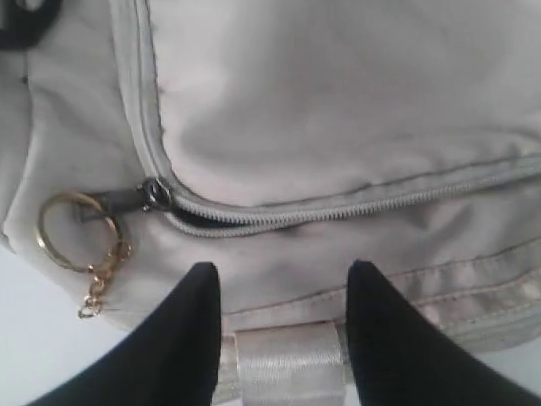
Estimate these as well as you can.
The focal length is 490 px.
<question>Camera-to-pixel x=369, y=127 range? (in inches)</question>
<answer>Close to 8.1 inches.</answer>
<question>How far is pixel x=162, y=292 away from pixel x=510, y=89? (in inches)</question>
<answer>Around 6.7 inches, point to point.</answer>
<question>Give the depth of pixel x=540, y=267 relative to the camera. (in inches)</question>
<answer>Its depth is about 8.1 inches.</answer>
